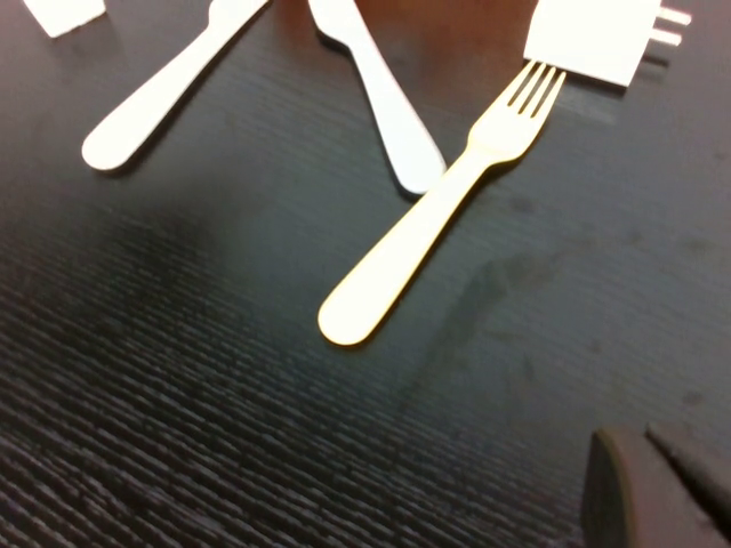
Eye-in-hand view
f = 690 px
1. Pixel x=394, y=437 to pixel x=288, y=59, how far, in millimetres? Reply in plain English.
The distance from pixel x=394, y=437 to pixel x=288, y=59 is 202 millimetres.
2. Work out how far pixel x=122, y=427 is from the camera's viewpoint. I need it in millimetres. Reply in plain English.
From the lens, pixel x=122, y=427 is about 270 millimetres away.
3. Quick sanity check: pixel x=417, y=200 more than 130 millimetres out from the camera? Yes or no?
yes
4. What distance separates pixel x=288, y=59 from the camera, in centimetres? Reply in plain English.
Relative to the camera, pixel x=288, y=59 sits at a depth of 35 centimetres.
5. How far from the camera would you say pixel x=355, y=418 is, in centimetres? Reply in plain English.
The depth of pixel x=355, y=418 is 27 centimetres.
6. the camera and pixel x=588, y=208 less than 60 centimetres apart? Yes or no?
yes
